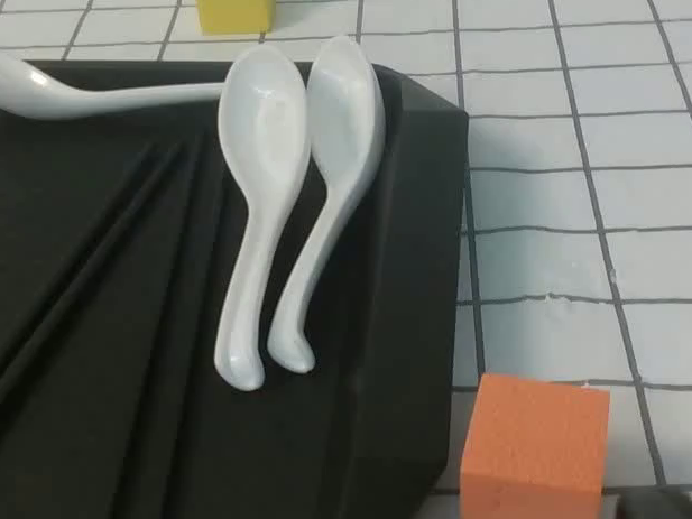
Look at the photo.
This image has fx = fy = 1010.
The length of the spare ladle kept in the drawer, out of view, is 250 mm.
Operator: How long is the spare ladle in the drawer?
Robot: 250 mm
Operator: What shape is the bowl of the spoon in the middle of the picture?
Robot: It is a rounded, elongated oval.
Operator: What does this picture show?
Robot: It shows white spoons on a black tray, with an orange block and a yellow block nearby on a white surface with a dark grid.
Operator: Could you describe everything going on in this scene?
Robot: Three glossy white spoons rest on a black tray with raised ridges, two of them lying side by side and the third partly cut off at the left. The tray sits on a white surface marked with a grid of dark lines. An orange block is at the lower right, and part of a yellow block shows at the top.
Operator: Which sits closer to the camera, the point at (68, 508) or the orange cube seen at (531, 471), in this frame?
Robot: orange cube seen at (531, 471)
